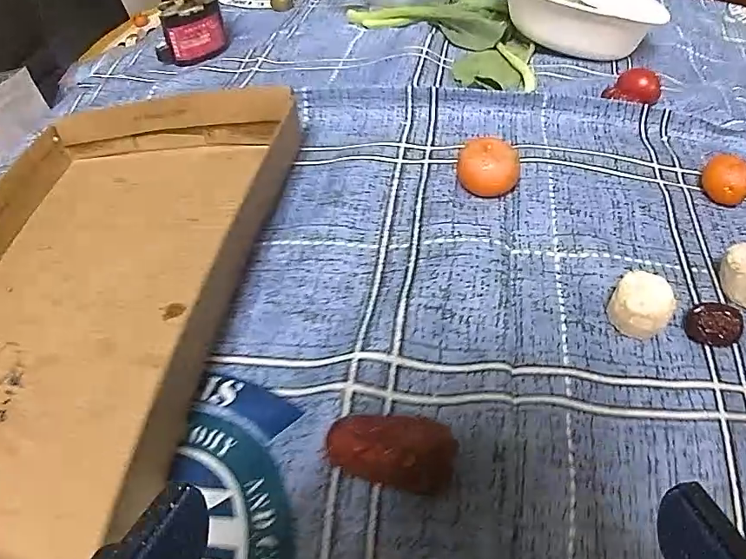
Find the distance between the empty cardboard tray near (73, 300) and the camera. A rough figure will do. 9 in
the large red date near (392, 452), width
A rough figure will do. 1 in
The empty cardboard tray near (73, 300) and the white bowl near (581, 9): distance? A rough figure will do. 15 in
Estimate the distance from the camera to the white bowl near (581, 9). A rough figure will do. 13 in
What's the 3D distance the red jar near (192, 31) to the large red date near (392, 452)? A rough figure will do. 17 in
